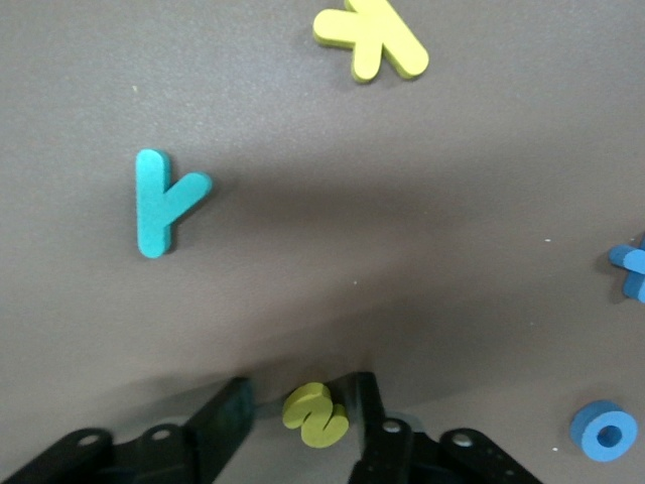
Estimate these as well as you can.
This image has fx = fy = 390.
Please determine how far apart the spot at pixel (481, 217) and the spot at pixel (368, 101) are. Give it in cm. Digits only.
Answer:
5.9
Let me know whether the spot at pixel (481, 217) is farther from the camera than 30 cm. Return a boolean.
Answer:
False
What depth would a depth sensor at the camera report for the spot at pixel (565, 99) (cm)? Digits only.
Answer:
13.7
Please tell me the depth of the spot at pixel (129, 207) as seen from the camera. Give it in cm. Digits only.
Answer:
13.1
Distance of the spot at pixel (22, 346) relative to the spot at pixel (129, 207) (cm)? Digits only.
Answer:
6.4
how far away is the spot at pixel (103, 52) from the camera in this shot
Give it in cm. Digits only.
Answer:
12.0
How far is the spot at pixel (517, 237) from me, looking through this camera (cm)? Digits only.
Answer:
14.7
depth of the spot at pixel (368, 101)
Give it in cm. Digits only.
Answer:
13.1
